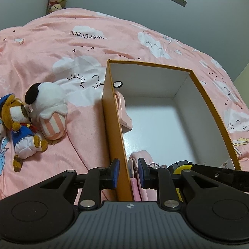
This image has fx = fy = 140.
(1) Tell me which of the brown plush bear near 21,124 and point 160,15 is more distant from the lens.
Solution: point 160,15
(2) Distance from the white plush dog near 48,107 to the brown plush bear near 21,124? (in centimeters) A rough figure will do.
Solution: 6 centimeters
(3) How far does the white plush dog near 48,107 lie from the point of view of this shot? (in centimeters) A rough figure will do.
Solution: 23 centimeters
